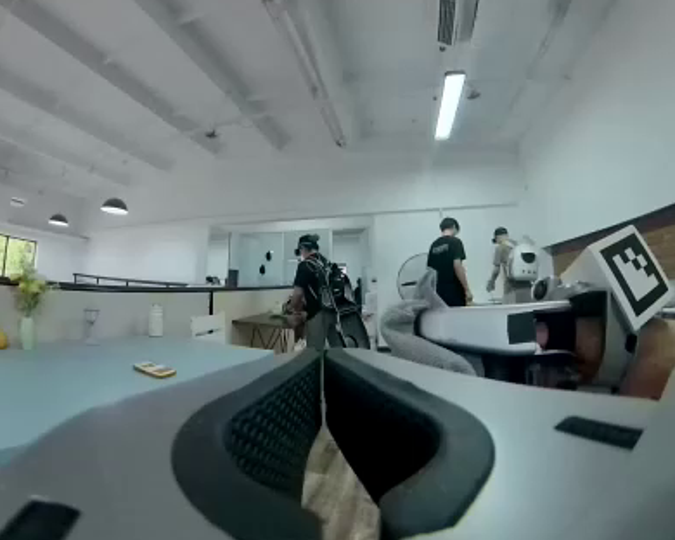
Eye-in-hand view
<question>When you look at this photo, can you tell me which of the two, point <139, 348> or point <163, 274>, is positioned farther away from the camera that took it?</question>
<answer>point <163, 274></answer>
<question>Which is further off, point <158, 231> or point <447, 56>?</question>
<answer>point <158, 231></answer>
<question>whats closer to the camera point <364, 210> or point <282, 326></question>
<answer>point <282, 326></answer>
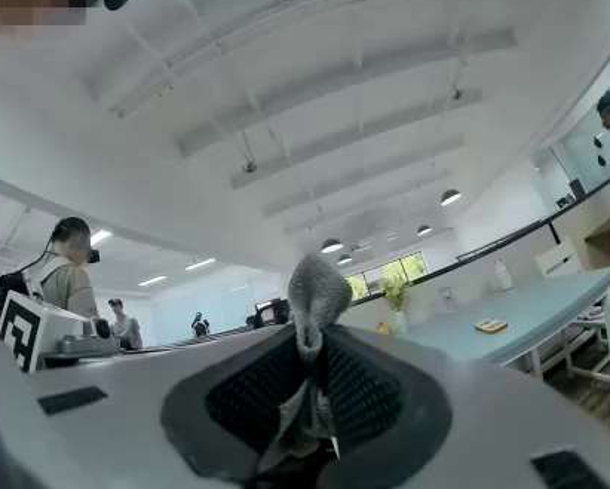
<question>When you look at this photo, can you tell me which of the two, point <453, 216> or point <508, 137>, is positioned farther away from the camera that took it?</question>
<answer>point <453, 216></answer>
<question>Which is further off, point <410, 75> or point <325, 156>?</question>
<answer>point <325, 156></answer>
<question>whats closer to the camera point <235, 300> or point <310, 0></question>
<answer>point <310, 0></answer>
